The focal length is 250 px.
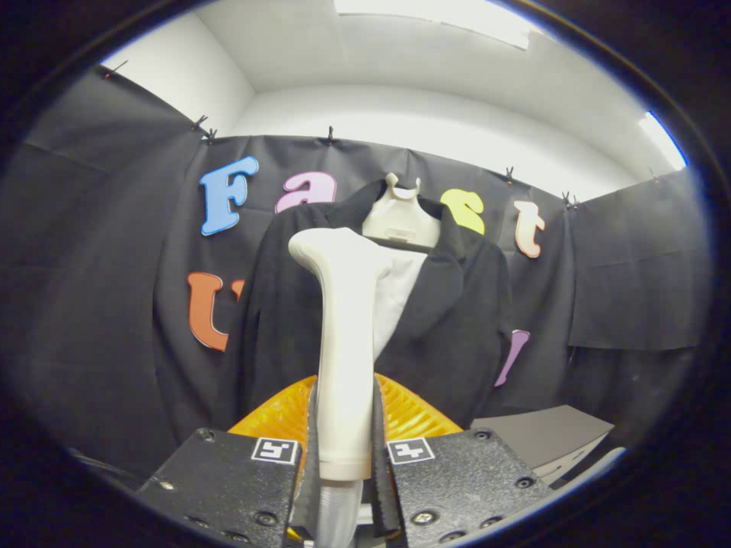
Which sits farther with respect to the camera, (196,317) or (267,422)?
(196,317)

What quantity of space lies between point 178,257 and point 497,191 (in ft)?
4.13

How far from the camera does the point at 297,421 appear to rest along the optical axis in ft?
0.27

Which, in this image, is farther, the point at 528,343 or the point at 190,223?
the point at 528,343

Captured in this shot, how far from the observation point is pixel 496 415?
78.3cm

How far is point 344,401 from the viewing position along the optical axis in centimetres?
9.8

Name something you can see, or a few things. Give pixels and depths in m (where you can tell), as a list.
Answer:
- white hanger (400,218)
- black jacket (464,320): 0.315 m
- white garment steamer (344,342): 0.119 m

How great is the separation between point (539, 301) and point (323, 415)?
1.04 m

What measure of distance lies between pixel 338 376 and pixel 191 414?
41.38 inches

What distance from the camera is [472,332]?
1.021ft

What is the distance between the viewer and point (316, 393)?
0.11 m

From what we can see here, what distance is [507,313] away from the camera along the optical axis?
0.33m

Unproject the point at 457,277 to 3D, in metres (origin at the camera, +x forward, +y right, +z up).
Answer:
(0.306, 0.120, -0.005)

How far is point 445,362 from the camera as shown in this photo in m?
0.30

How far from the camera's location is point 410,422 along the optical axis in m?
0.09

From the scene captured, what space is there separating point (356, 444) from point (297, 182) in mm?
889

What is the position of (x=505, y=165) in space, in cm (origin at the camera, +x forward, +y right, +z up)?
(90.1, 66.6, 58.2)
